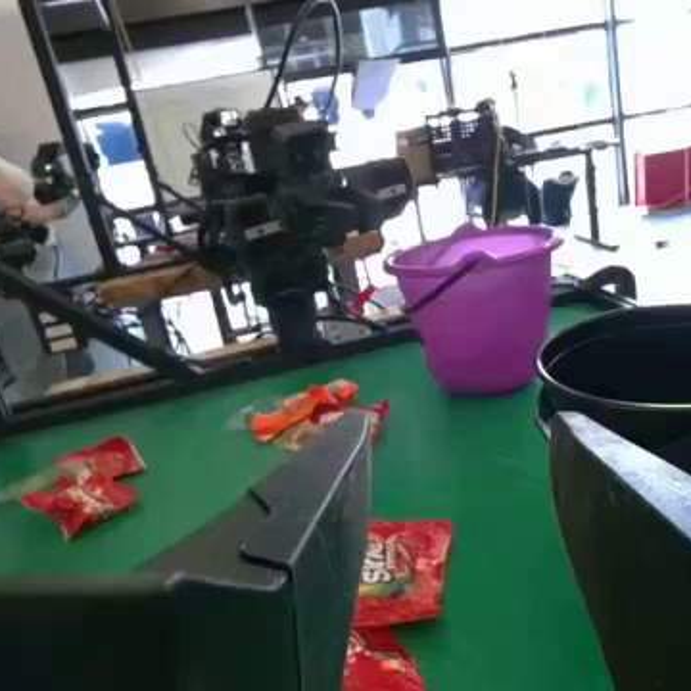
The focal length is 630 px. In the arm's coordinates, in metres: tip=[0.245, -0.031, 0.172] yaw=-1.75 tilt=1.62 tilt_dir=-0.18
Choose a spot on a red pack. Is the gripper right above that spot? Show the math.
Red pack: pixel (409, 544)
Where the gripper would land: below the picture
Error right in the picture ≈ -0.044 m
Error up in the picture ≈ 0.220 m
Picture right, in the arm's axes = (cos(yaw), sin(yaw)) = (cos(-1.75), sin(-1.75)) = (-0.178, -0.984)
Picture up, in the arm's axes = (-sin(yaw), cos(yaw)) = (0.984, -0.178)
Move = error right × picture right + error up × picture up = -0.044 × (-0.178, -0.984) + 0.220 × (0.984, -0.178) = (0.224, 0.004) m
New position = tip + move = (0.245, -0.031) + (0.224, 0.004) = (0.469, -0.027) m
Distance to move = √(0.224² + 0.004²) = 0.224 m
Lined up (within 0.02 m)? 0.224 ≥ 0.02, so no
